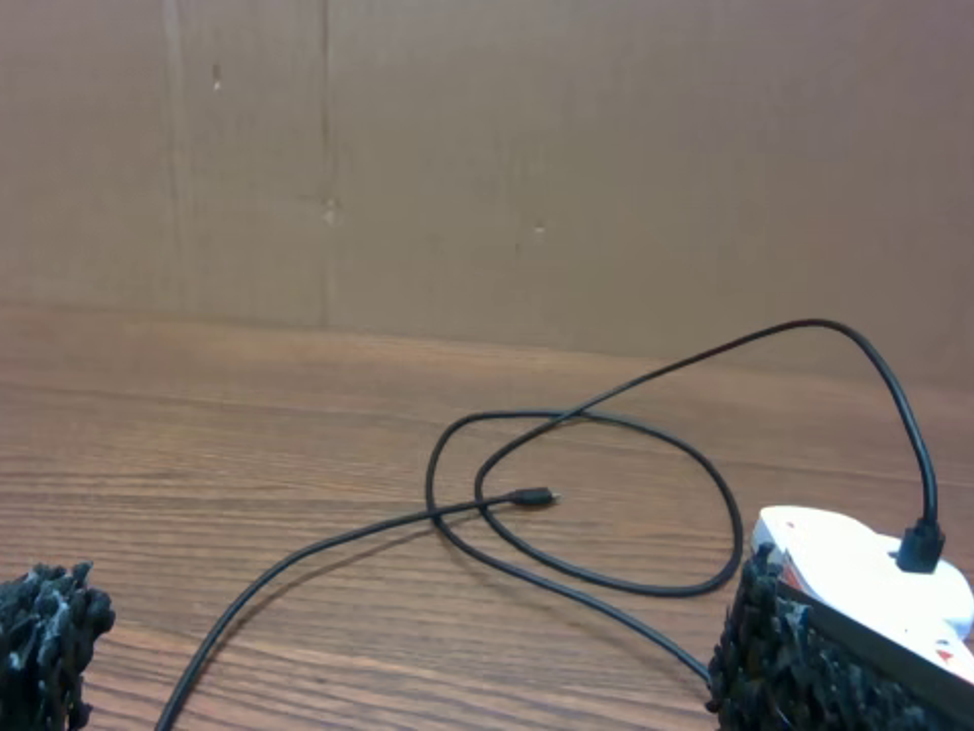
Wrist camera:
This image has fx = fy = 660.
Input: How far are the fingers' ends from the black plug at (926, 539)? In inches, please. Reply in plain English.
Output: 11.1 inches, roughly.
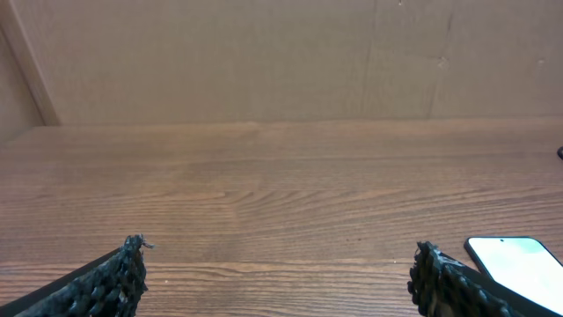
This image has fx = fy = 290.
Input: How far are the fingers' ends from the phone? In inches, please. Reply in plain English.
Output: 12.3 inches, roughly.
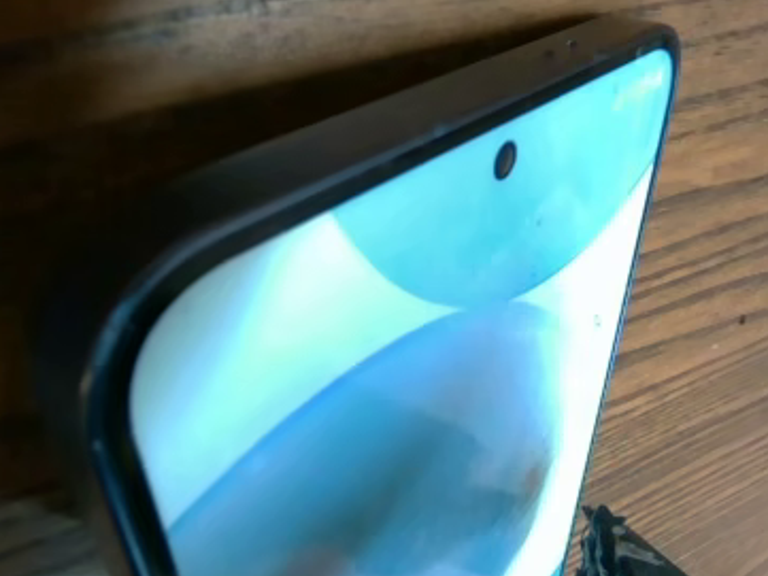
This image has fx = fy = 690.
Input: How far are the fingers' ends from the phone? In inches, please. Reply in plain English.
Output: 1.8 inches, roughly.
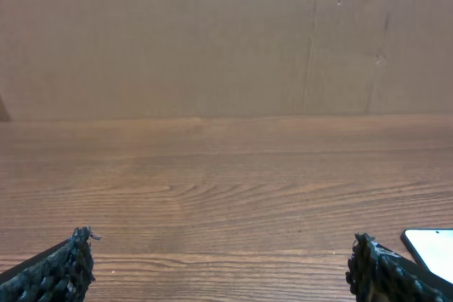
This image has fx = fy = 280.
Input: How far are the fingers' ends from the phone? In inches, please. Reply in plain English.
Output: 12.3 inches, roughly.
